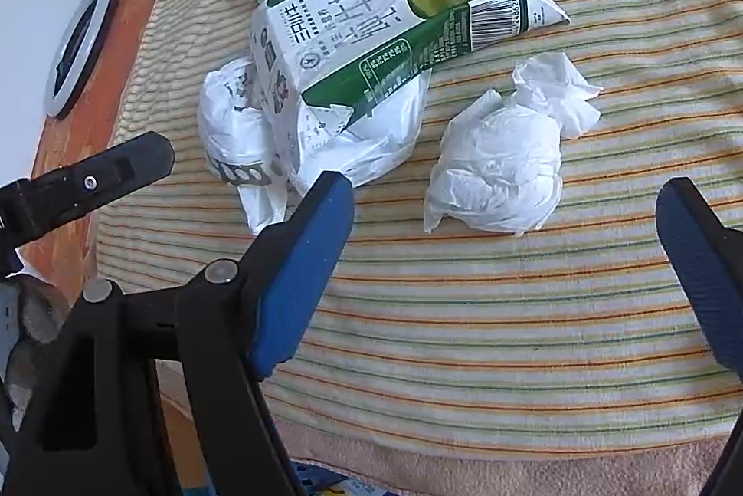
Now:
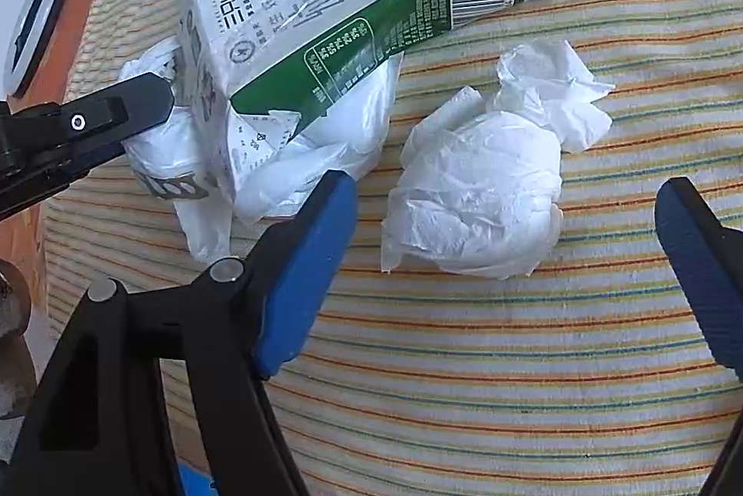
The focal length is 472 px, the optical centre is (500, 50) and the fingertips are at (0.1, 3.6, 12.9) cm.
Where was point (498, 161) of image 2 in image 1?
[513, 138]
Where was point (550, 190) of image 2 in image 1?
[552, 160]
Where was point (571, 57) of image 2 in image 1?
[569, 67]
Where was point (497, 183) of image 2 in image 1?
[513, 153]
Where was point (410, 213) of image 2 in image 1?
[448, 179]
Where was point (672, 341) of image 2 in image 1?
[652, 285]
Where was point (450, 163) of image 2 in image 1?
[478, 140]
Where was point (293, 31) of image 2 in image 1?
[351, 47]
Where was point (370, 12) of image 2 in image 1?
[409, 35]
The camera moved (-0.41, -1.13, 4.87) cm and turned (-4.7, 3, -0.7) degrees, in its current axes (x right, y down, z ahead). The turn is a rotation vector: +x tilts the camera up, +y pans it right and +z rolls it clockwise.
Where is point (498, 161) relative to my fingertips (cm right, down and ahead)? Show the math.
Match in image 1: (513, 138)
Lens distortion: small
Without the rotation = (513, 138) rotated by (4.7, -3, 0.7) degrees = (487, 98)
Parallax in y = 98 - 161 = -63 px
Pixels from centre = 98 - 50 = 48 px
Depth = (focal length * move down - pixels from centre * move ahead) / parallax = (472 * (-1.13) - 48 * 4.87) / (-63) = (-533.36 - 233.76) / (-63) = -767.12 / (-63) = 12.2 cm
Right of the camera = (x - centre x) * depth / focal length = (498 - 500) * 12.2 / 472 = -0.1 cm
Down from the camera = (y - centre y) * depth / focal length = (161 - 50) * 12.2 / 472 = 2.9 cm
From the fingertips = (right, down, depth) - fingertips = (-0.1, 2.9, 12.2) - (0.1, 3.6, 12.9) = (-0.2, -0.7, -0.7) cm
Between the fingers? yes
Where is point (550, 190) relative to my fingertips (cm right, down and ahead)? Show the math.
Match in image 1: (552, 160)
Lens distortion: small
Without the rotation = (552, 160) rotated by (4.7, -3, 0.7) degrees = (525, 120)
Parallax in y = 120 - 190 = -70 px
Pixels from centre = 120 - 50 = 70 px
Depth = (focal length * move down - pixels from centre * move ahead) / parallax = (472 * (-1.13) - 70 * 4.87) / (-70) = (-533.36 - 340.9) / (-70) = -874.26 / (-70) = 12.5 cm
Right of the camera = (x - centre x) * depth / focal length = (550 - 500) * 12.5 / 472 = 1.3 cm
Down from the camera = (y - centre y) * depth / focal length = (190 - 50) * 12.5 / 472 = 3.7 cm
From the fingertips = (right, down, depth) - fingertips = (1.3, 3.7, 12.5) - (0.1, 3.6, 12.9) = (1.2, 0.1, -0.4) cm
Between the fingers? yes
